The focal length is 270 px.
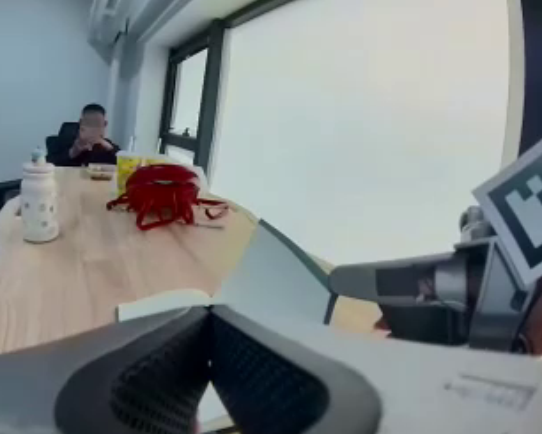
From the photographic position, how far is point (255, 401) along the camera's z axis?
0.276 ft

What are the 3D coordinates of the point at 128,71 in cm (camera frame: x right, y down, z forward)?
(-151.4, -158.6, 235.0)

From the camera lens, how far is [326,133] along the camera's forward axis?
108.4 cm

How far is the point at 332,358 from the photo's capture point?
0.071m

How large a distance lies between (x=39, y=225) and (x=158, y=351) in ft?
1.766

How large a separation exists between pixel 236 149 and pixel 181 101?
1.020m

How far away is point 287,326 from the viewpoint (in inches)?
3.89

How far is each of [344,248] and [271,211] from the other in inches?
17.44

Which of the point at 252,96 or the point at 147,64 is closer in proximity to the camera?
the point at 252,96

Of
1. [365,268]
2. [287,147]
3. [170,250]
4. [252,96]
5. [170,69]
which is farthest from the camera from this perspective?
[170,69]

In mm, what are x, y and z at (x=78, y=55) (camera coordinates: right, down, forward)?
(-2185, -1867, 2211)

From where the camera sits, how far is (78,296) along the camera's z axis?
33.4 cm

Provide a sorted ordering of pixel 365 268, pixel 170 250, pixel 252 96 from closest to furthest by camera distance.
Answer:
pixel 365 268 < pixel 170 250 < pixel 252 96

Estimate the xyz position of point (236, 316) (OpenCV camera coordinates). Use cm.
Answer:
(-1.2, 3.9, 10.4)

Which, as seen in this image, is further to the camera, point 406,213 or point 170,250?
point 406,213

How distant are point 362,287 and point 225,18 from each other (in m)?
1.821

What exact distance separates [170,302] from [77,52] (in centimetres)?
341.4

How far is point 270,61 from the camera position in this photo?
128.2 cm

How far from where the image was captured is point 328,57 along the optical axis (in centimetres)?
101.8

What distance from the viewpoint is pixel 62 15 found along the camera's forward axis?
6.255 ft

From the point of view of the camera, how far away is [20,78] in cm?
187.4

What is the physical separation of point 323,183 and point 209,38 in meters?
1.261

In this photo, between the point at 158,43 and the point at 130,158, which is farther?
the point at 158,43
